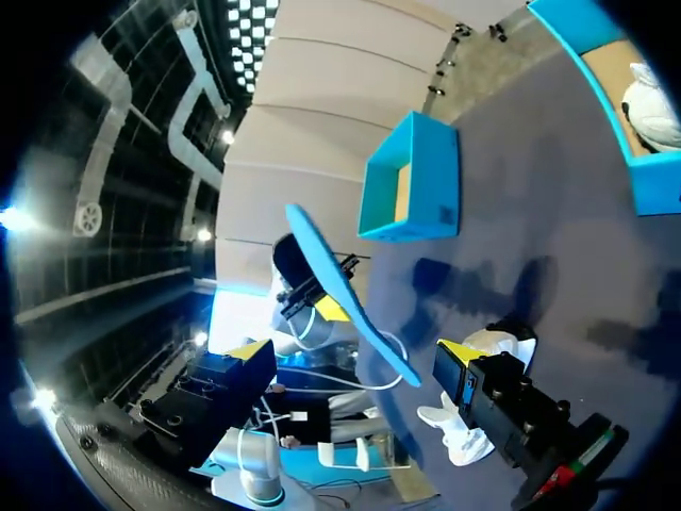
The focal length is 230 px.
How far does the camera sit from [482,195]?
40.8cm

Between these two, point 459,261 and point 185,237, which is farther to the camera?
point 185,237

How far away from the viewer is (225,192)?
5.481 feet

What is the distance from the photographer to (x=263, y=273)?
197.9 centimetres

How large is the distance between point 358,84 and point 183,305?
5.769 metres

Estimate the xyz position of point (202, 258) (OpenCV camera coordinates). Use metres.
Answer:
(-3.857, -0.099, 4.695)

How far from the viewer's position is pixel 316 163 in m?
1.775

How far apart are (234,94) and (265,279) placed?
188.50 inches

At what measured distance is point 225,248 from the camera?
6.017 ft

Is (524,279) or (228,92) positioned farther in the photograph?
(228,92)

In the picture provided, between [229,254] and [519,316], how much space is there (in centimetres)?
214.8

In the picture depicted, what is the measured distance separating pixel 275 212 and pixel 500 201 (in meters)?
1.786

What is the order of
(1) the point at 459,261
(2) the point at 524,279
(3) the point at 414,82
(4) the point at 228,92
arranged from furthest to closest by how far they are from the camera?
1. (4) the point at 228,92
2. (3) the point at 414,82
3. (1) the point at 459,261
4. (2) the point at 524,279

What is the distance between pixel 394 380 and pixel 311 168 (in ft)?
5.511

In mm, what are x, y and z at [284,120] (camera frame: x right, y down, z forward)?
(-687, -1360, 1771)

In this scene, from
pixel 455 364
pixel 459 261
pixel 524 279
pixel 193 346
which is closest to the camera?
pixel 455 364

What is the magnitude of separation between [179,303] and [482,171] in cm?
602.3

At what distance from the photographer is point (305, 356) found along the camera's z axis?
2.215m

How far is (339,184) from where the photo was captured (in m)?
1.843

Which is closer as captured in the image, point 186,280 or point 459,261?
point 459,261

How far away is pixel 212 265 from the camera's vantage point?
480.5cm

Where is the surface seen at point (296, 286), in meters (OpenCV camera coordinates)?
(-0.087, 0.036, 0.320)

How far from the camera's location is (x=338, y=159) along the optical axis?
184.5 cm
